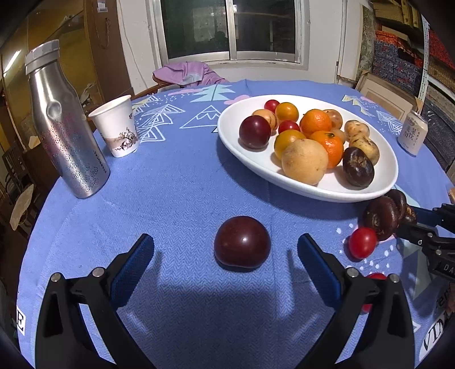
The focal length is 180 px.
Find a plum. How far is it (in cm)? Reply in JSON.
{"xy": [241, 245], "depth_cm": 10.5}
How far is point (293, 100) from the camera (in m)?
0.280
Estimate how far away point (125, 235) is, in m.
0.146
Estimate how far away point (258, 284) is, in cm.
11.3
